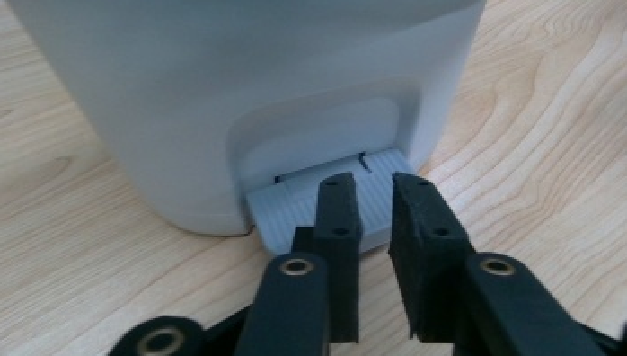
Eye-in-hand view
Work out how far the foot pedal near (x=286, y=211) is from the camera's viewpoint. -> About 152 mm.
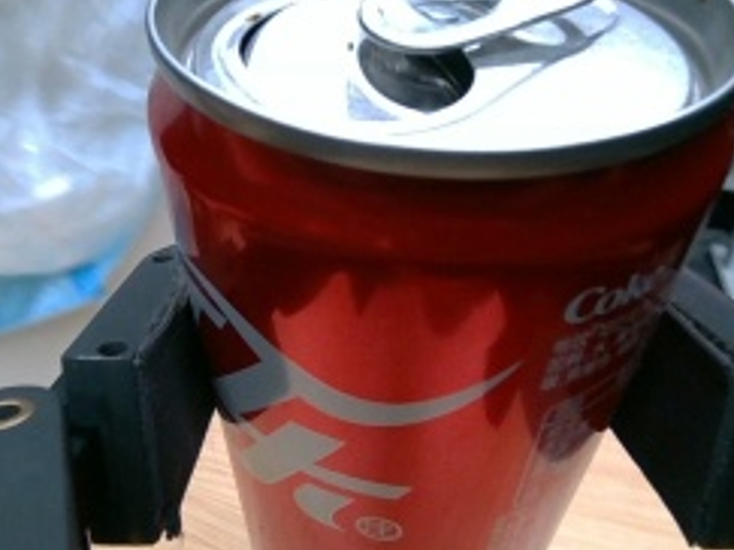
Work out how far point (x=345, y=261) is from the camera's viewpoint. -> About 57 mm.
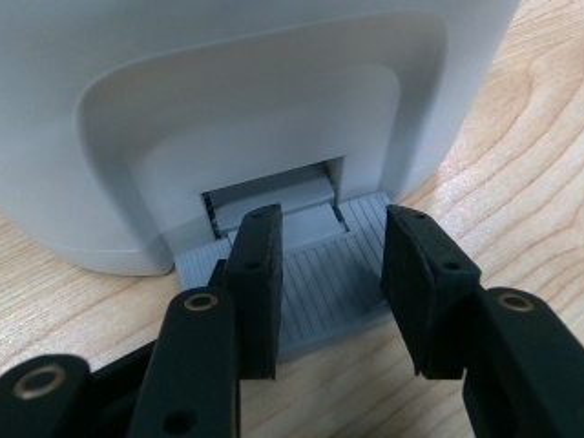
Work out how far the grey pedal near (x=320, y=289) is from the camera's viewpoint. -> About 98 mm.
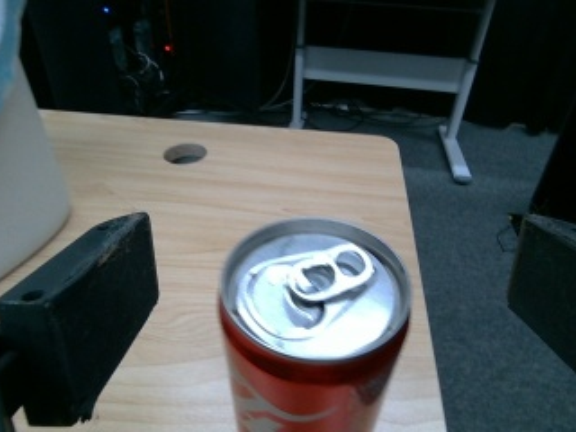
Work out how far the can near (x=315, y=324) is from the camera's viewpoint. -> About 104 mm.
